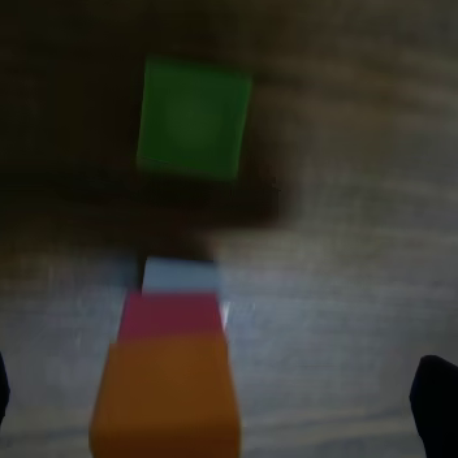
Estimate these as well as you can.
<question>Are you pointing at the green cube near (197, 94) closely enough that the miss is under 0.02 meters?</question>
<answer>No</answer>
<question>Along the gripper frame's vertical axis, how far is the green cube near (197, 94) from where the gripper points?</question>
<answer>Move 5.8 centimeters up.</answer>
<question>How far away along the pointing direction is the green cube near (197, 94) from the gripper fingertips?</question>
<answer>Looks like 3.4 centimeters.</answer>
